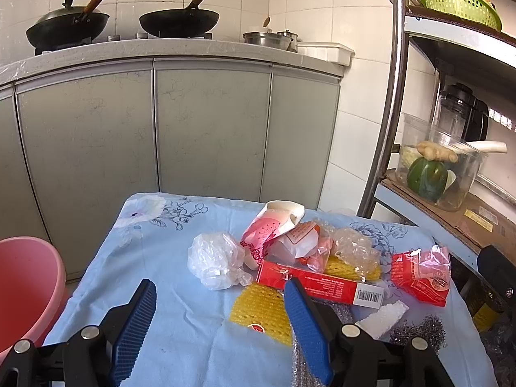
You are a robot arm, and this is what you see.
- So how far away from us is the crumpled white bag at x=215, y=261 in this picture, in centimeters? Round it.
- 25 cm
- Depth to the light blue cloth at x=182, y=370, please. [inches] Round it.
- 7 in
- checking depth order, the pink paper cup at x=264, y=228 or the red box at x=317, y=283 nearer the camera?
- the red box
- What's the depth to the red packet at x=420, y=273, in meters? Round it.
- 0.25 m
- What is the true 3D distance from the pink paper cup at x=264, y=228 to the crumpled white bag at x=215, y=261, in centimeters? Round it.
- 7 cm
